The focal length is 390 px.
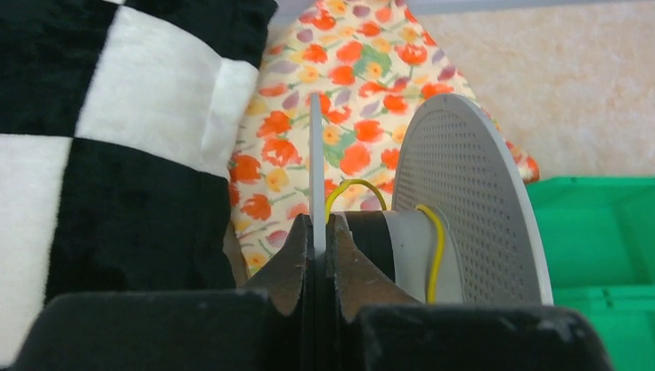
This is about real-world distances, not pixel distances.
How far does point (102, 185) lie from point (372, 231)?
8.27 inches

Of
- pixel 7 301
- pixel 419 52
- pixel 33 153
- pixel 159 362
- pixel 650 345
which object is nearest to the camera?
pixel 159 362

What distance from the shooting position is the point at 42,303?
236 mm

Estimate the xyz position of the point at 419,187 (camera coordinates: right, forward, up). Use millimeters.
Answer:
(48, 204, -1)

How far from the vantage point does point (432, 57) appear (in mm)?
537

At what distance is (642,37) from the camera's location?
22.40 inches

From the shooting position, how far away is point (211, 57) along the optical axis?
401mm

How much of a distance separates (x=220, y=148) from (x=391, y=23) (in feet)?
1.084

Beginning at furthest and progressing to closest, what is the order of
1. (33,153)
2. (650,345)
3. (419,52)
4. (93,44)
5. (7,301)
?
(419,52) → (650,345) → (93,44) → (33,153) → (7,301)

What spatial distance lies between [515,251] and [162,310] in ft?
0.366

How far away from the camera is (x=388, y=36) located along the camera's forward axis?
54.5 centimetres

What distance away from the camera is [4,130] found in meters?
0.263

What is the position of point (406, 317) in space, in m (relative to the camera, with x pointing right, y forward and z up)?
(0.007, 0.036, -0.012)

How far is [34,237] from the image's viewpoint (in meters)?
0.246

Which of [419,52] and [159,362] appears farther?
[419,52]

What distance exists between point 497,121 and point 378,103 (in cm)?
16.2

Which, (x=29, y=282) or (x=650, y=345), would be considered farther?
(x=650, y=345)

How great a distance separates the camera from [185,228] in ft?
1.060

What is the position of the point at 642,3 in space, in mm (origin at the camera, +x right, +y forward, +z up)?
(495, 595, 286)

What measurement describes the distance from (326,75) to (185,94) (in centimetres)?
20.2

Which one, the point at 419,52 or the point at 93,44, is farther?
the point at 419,52

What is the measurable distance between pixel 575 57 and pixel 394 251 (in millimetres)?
549

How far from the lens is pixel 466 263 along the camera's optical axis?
0.153 metres
